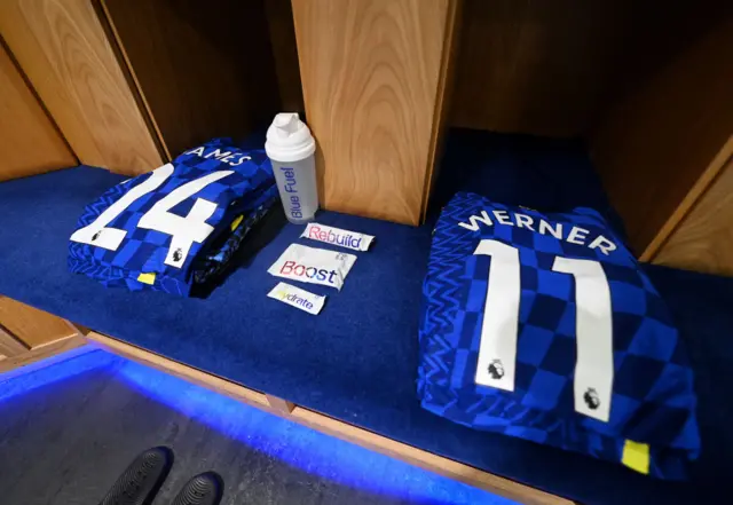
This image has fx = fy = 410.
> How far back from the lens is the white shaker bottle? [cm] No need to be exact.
79 cm
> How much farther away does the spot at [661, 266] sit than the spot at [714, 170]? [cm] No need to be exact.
13 cm
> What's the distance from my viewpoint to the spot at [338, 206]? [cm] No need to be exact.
92 cm
